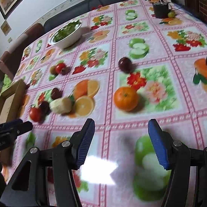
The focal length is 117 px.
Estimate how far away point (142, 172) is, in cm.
11.0
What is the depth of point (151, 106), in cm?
16.4
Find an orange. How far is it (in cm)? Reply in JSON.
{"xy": [125, 98], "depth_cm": 15.3}
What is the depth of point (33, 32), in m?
1.235
